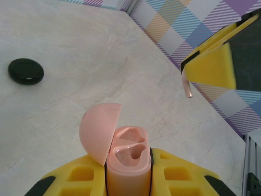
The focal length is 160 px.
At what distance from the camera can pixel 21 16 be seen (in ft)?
1.12

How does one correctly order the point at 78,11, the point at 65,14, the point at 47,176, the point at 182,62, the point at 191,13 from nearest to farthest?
the point at 47,176 < the point at 182,62 < the point at 65,14 < the point at 78,11 < the point at 191,13

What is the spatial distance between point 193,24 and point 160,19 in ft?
0.48

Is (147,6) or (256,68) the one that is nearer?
(256,68)

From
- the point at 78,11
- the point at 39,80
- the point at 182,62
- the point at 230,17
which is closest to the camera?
the point at 182,62

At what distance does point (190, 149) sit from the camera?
1.247 ft

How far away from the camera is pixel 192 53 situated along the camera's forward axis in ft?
0.52

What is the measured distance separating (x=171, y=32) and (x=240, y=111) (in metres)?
0.42

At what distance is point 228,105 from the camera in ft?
2.08

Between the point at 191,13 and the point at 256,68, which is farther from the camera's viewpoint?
the point at 191,13

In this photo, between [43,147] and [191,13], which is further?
[191,13]

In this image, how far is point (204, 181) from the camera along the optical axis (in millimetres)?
58

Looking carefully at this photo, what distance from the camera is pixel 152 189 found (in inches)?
2.57

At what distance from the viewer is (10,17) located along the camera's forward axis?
1.062 feet

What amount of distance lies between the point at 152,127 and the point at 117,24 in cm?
41.1

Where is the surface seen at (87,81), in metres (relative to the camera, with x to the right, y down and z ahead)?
(-0.085, -0.035, 0.332)

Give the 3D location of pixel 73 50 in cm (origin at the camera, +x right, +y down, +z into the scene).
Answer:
(-12.6, -10.9, 36.4)

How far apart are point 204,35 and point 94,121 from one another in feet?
2.22

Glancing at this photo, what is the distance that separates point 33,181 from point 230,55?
0.24 meters

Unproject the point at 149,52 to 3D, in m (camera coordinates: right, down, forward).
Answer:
(0.079, -0.169, 0.586)

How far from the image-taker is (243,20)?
145mm

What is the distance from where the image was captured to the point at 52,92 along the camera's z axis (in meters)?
0.27

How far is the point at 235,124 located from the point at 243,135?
0.05 meters
